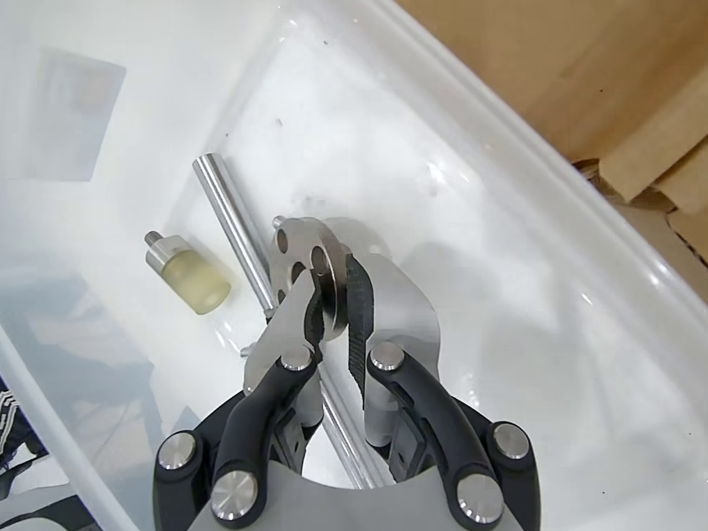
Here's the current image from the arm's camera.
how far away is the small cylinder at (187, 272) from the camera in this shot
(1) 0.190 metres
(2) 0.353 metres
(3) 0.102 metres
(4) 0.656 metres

1

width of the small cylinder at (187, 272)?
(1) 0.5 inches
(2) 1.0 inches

2

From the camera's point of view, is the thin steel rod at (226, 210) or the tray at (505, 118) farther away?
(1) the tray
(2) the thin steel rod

2

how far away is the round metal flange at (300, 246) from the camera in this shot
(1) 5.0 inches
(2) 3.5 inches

1

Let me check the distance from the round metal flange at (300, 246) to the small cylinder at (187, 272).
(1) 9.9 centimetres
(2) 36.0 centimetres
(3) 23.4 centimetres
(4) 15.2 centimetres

1

